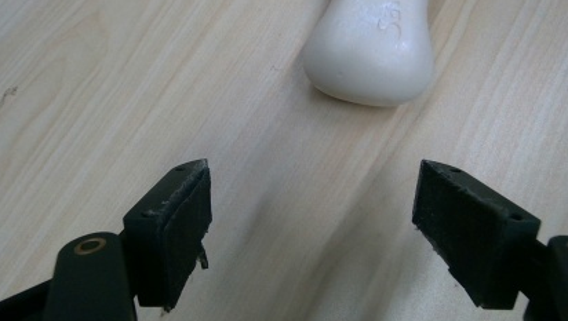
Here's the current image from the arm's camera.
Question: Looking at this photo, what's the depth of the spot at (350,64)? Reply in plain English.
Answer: The range from the camera to the spot at (350,64) is 11.3 centimetres.

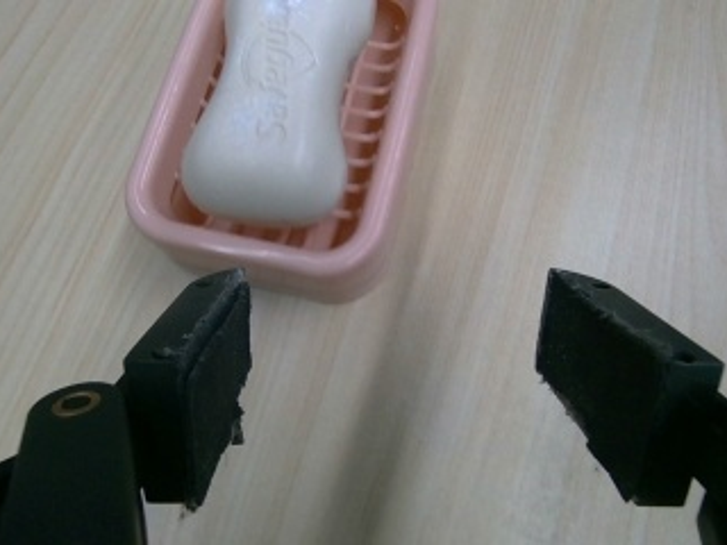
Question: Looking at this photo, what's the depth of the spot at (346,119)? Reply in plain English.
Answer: The range from the camera to the spot at (346,119) is 17.6 centimetres.

